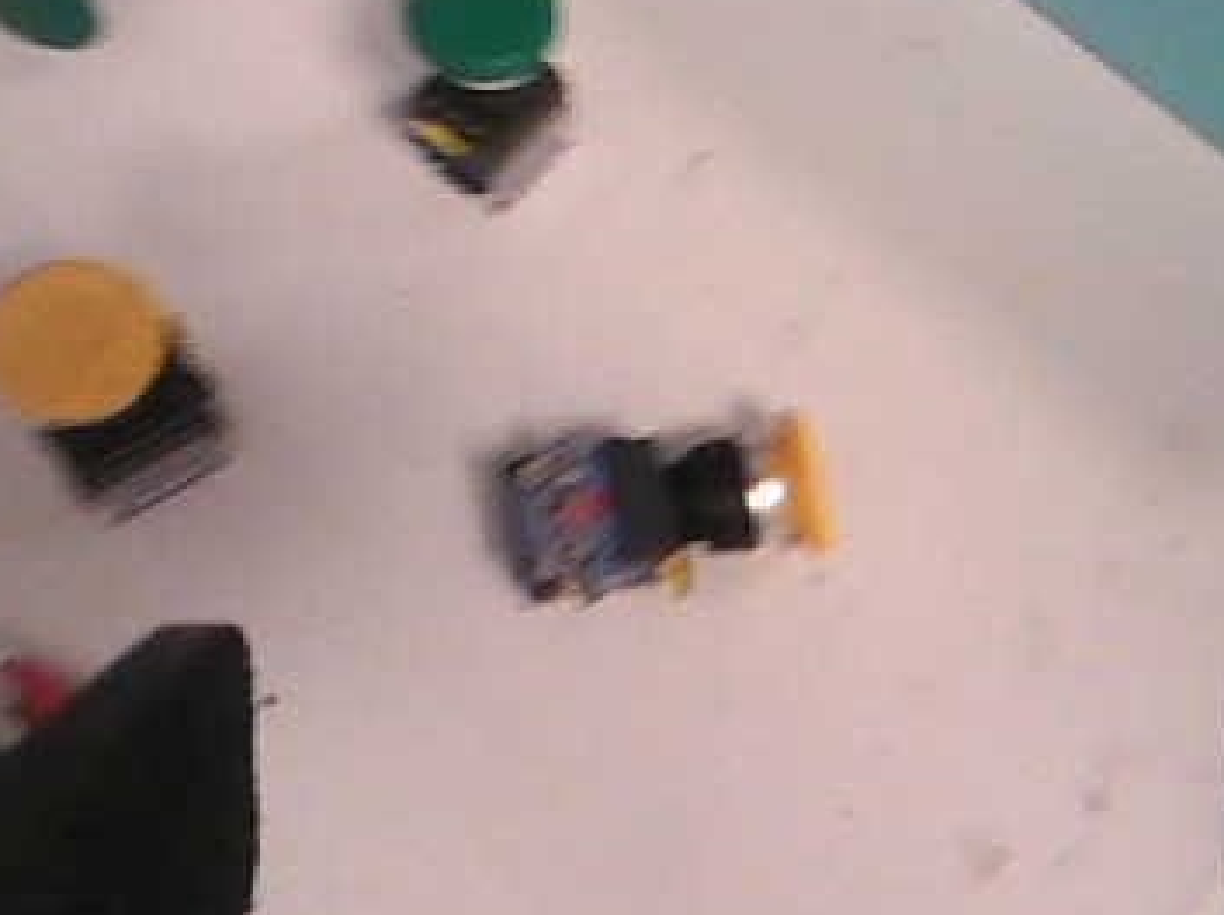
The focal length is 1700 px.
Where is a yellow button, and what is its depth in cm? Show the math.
Position in the image: (78, 334)
Edges: (76, 261), (76, 424)
Apparent size = 424 - 261 = 163 px
Actual size ≈ 3.5 cm
Distance from the camera = focal length * actual size / apparent size = 1700 * 3.5 / 163 = 36.5 cm
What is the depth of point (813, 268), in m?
0.47
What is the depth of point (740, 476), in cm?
40.7
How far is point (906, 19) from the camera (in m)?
0.50
